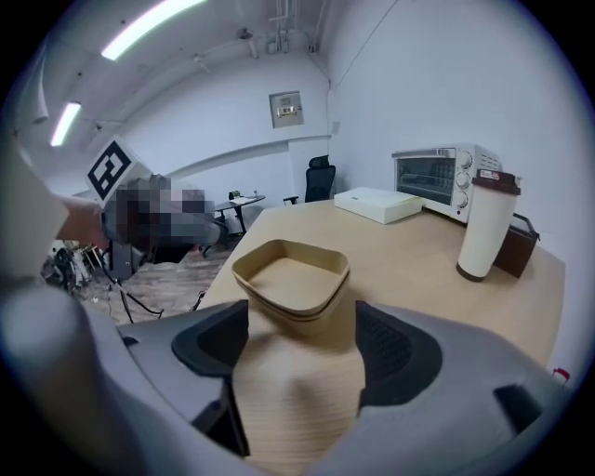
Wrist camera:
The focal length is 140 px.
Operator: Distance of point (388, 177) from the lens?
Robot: approximately 101.1 cm
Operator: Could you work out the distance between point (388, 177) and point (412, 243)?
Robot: approximately 97.8 cm
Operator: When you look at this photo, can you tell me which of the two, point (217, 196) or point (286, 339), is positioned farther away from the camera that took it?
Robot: point (217, 196)
